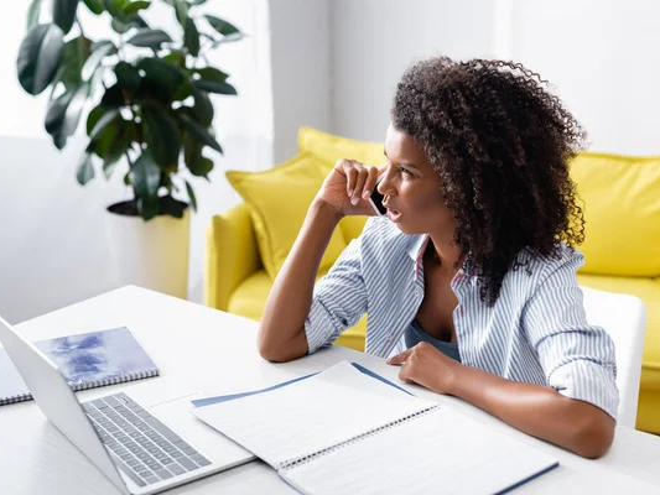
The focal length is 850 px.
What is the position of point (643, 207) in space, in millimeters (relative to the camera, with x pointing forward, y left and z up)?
(2598, -956, 123)

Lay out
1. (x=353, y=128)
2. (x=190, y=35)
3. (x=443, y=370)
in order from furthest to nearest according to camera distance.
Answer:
(x=353, y=128) → (x=190, y=35) → (x=443, y=370)

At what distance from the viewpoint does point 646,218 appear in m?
2.59

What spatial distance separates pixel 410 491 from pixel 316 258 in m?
0.59

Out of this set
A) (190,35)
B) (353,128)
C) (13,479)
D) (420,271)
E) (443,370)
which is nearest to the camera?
(13,479)

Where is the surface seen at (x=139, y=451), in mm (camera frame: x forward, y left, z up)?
(1042, 235, -251)

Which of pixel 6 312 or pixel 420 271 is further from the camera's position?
pixel 6 312

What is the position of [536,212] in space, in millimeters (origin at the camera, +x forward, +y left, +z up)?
(1267, -308, 53)

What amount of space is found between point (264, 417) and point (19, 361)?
1.06ft

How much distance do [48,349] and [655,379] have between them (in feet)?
5.09

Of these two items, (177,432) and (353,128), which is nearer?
(177,432)

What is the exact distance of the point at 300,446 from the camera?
1043 mm

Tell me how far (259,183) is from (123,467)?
1.69 meters

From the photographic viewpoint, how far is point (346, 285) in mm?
1499

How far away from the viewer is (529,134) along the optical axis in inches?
48.8

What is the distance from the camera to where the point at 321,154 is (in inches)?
114

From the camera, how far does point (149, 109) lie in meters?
2.73

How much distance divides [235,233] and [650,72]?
164 centimetres

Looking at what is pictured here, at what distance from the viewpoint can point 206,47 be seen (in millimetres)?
3352

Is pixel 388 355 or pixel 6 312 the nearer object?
pixel 388 355

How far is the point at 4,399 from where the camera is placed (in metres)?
1.19

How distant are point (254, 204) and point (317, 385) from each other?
142cm

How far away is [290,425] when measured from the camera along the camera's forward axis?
110 cm
